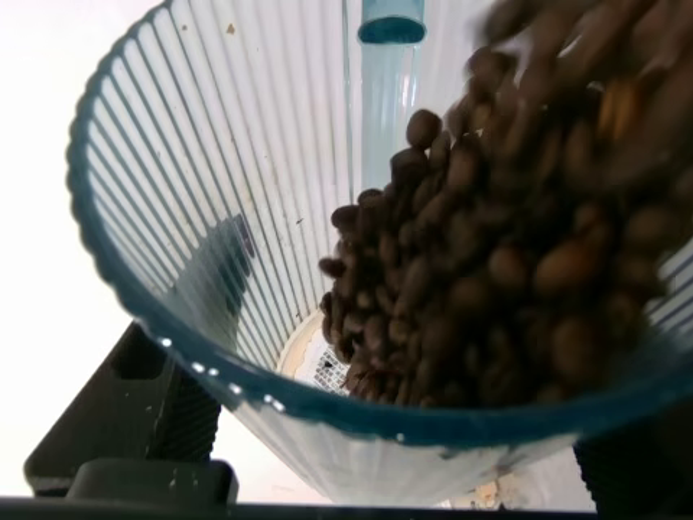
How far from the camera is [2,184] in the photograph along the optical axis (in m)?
0.328

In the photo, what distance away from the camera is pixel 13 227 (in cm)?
33.2

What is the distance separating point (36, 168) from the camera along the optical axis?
325 mm

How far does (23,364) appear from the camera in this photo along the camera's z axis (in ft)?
1.129

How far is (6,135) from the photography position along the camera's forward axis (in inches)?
12.75

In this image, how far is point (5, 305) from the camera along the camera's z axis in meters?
0.340
